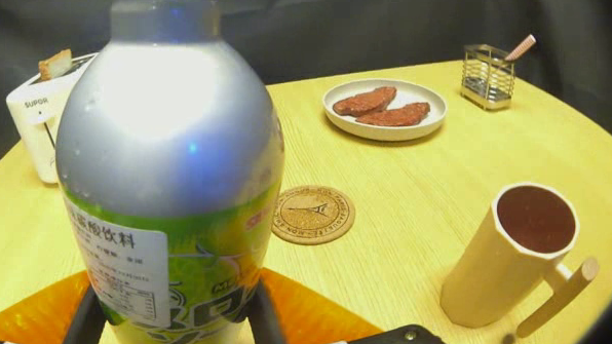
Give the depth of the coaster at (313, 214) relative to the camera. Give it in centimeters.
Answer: 34.2 cm
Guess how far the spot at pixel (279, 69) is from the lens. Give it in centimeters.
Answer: 72.8 cm
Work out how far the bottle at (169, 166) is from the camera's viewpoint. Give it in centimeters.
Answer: 6.5 cm
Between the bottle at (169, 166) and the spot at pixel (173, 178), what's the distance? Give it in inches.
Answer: 0.1 in
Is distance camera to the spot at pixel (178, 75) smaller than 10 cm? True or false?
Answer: True
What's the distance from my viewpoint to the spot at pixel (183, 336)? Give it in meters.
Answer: 0.104 m
